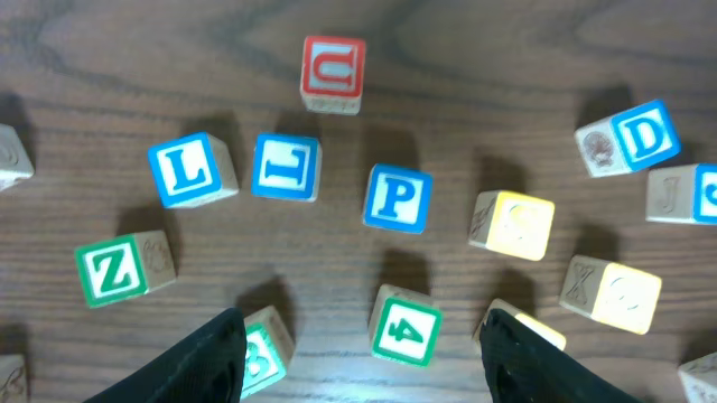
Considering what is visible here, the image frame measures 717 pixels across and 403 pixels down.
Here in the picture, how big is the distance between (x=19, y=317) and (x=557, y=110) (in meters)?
0.328

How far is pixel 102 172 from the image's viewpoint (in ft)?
0.668

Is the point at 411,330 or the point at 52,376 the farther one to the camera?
the point at 52,376

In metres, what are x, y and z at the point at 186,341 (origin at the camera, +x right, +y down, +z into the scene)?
(-0.036, 0.029, 0.074)

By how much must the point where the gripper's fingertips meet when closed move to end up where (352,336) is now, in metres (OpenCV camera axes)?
(-0.004, 0.043, 0.112)

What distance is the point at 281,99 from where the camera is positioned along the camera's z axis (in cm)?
20.8

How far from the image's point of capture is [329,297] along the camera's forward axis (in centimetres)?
20.7

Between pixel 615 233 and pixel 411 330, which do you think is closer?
pixel 411 330

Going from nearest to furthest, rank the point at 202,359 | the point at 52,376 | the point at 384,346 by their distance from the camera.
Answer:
1. the point at 202,359
2. the point at 384,346
3. the point at 52,376

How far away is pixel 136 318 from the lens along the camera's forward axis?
0.665 feet

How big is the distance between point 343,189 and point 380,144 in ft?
0.110

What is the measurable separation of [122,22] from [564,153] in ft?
0.876

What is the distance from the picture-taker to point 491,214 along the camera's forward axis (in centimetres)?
18.4

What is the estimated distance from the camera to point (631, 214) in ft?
0.703

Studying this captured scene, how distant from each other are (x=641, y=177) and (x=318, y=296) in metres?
0.203

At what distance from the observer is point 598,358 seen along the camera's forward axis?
0.212 meters

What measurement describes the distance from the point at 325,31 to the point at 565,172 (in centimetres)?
16.3

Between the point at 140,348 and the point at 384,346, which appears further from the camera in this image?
the point at 140,348

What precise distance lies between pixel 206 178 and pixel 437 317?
13.2cm

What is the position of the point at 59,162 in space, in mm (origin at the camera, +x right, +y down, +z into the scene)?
(-170, -22, 203)

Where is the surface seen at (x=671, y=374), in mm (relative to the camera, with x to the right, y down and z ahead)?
(184, 102, 213)

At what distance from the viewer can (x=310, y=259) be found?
20.7 centimetres

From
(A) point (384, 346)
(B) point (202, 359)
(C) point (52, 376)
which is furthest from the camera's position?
(C) point (52, 376)

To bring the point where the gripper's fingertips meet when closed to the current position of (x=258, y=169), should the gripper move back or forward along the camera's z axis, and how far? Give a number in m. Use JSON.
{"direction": "forward", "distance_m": 0.082}

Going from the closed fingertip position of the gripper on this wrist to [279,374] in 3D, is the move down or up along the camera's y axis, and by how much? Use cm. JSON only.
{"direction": "down", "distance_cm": 5.0}

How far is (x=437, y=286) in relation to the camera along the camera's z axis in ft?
0.687

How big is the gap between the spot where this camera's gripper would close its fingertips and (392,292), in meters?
0.097
